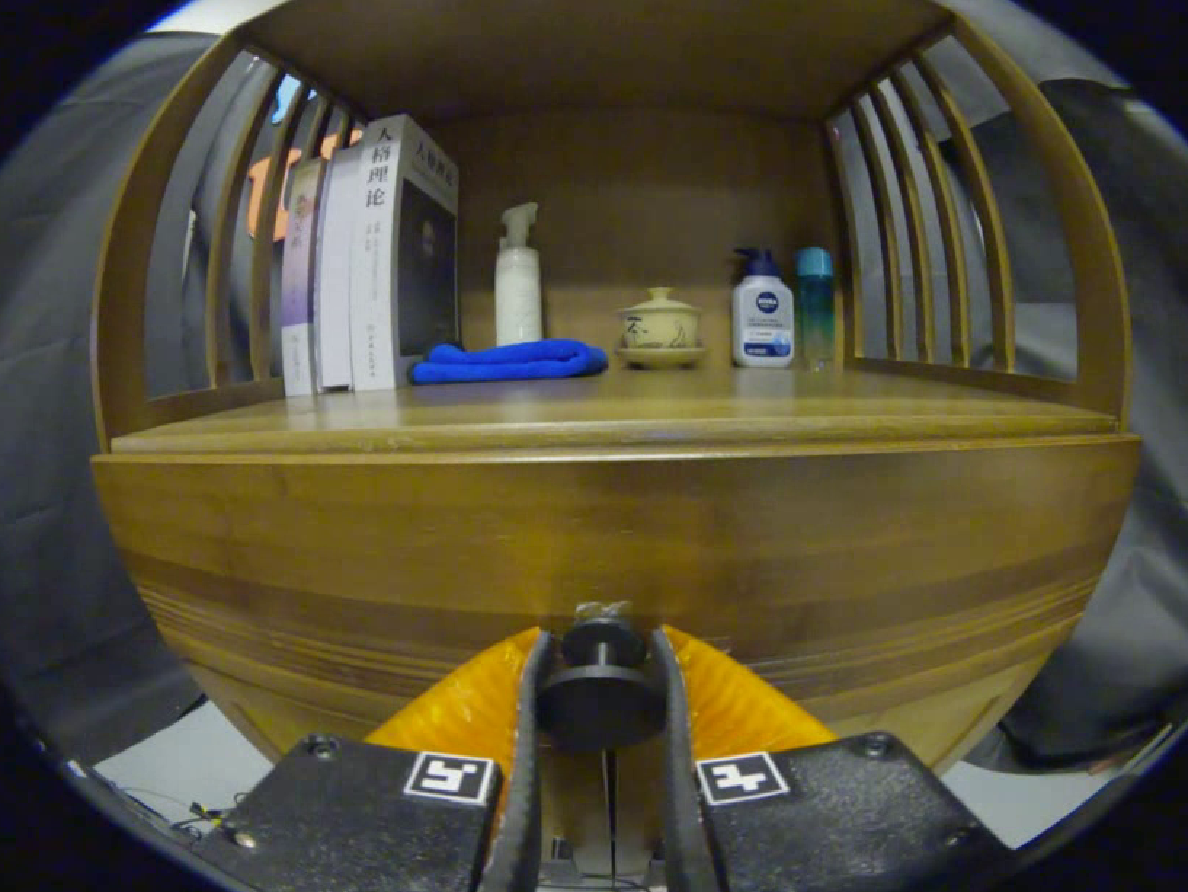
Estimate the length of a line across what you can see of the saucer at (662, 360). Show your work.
Real span ≈ 6.7 cm
Edges: (623, 358), (700, 356)
Apparent span = √((700 − 623)² + (358 − 356)²) = 77 px
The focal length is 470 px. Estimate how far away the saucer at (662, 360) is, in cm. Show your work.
Depth = focal length × real span ÷ apparent span = 470 × 6.7 ÷ 77 = 40.9 cm
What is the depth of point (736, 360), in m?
0.448
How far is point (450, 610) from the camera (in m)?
0.134
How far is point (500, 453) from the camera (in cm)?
12.6
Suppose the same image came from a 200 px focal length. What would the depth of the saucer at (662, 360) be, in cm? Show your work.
Depth = focal length × real span ÷ apparent span = 200 × 6.7 ÷ 77 = 17.4 cm
